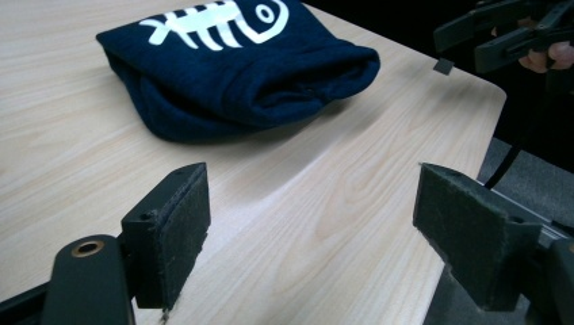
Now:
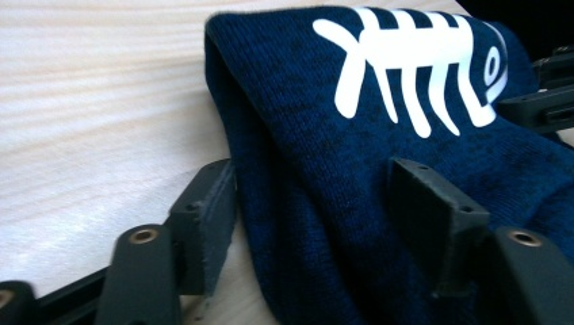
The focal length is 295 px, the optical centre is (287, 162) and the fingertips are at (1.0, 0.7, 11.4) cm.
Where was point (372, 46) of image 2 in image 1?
[174, 25]
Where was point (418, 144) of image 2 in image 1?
[213, 53]
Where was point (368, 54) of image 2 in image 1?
[172, 28]
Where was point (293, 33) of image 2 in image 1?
[134, 29]
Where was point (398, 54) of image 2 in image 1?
[191, 25]
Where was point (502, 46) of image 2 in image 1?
[272, 1]
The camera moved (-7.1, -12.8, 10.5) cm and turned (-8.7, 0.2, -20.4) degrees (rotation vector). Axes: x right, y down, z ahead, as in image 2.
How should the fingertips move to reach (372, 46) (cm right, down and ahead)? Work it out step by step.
Match in image 1: (174, 25)
Lens distortion: small
Corrected for the turn = (174, 25) rotated by (8.7, -0.2, 20.4) degrees = (230, -69)
Shift in x = 230 - 372 = -142 px
Pixels from centre = 230 - 287 = -57 px
Depth = (focal length · move right - pixels from centre · move ahead) / shift = (295 · (-7.1) - (-57) · 10.5) / (-142) = (-2094.5 - (-598.5)) / (-142) = -1496 / (-142) = 10.5 cm
Right of the camera = (x - centre x) · depth / focal length = (372 - 287) · 10.5 / 295 = 3.0 cm
Down from the camera = (y - centre y) · depth / focal length = (46 - 162) · 10.5 / 295 = -4.1 cm
Offset = (right, down, depth) - fingertips = (3.0, -4.1, 10.5) - (1.0, 0.7, 11.4) = (2.0, -4.8, -0.9) cm
Between the fingers? no
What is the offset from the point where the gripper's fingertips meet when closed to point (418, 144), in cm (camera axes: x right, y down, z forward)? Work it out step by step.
Match in image 1: (213, 53)
Lens distortion: small
Corrected for the turn = (213, 53) rotated by (8.7, -0.2, 20.4) degrees = (260, -22)
Shift in y = -22 - 144 = -166 px
Pixels from centre = -22 - 162 = -184 px
Depth = (focal length · move down - pixels from centre · move ahead) / shift = (295 · (-12.8) - (-184) · 10.5) / (-166) = (-3776 - (-1932)) / (-166) = -1844 / (-166) = 11.1 cm
Right of the camera = (x - centre x) · depth / focal length = (418 - 287) · 11.1 / 295 = 4.9 cm
Down from the camera = (y - centre y) · depth / focal length = (144 - 162) · 11.1 / 295 = -0.7 cm
Offset = (right, down, depth) - fingertips = (4.9, -0.7, 11.1) - (1.0, 0.7, 11.4) = (3.9, -1.4, -0.3) cm
Between the fingers? maybe
